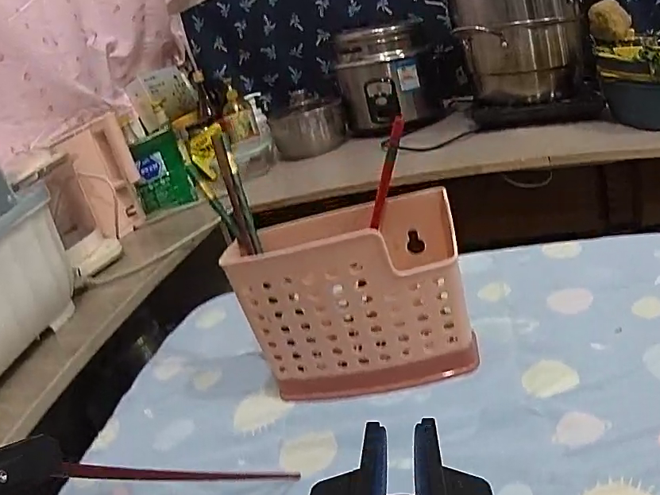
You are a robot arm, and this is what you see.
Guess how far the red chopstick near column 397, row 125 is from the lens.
Approximately 14.5 in.
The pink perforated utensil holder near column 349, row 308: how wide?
Somewhere near 7.1 in.
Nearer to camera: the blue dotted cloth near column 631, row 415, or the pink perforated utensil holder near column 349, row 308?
The nearer one is the blue dotted cloth.
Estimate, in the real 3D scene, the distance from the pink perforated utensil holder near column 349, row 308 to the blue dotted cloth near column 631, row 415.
~9.1 in
